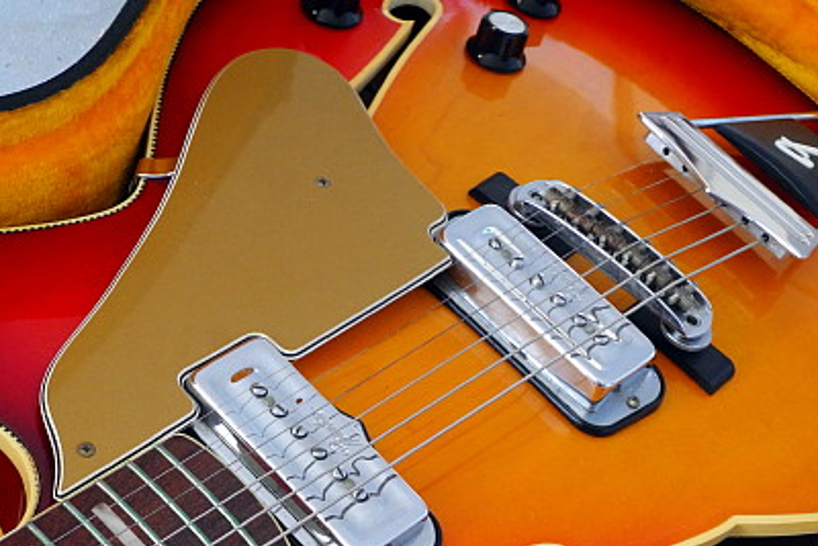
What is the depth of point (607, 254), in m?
0.684
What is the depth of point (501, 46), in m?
0.761
